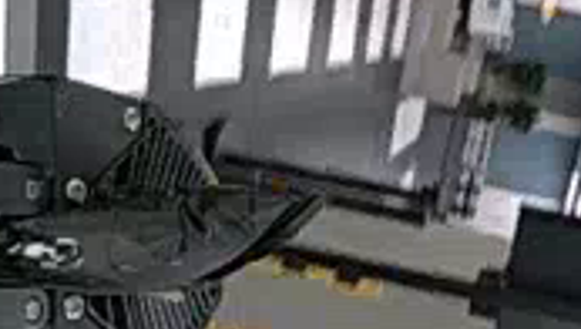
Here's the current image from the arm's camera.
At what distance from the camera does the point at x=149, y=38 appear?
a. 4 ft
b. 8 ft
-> b
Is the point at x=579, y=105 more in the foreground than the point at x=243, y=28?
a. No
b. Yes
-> a
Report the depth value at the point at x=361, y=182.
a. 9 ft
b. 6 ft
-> a
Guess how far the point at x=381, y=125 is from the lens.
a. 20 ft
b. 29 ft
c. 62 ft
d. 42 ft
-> a
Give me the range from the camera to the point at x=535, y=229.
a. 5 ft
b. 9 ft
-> a
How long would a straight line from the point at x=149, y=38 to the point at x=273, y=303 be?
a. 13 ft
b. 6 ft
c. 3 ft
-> c
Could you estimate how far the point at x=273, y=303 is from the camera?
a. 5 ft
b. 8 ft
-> b
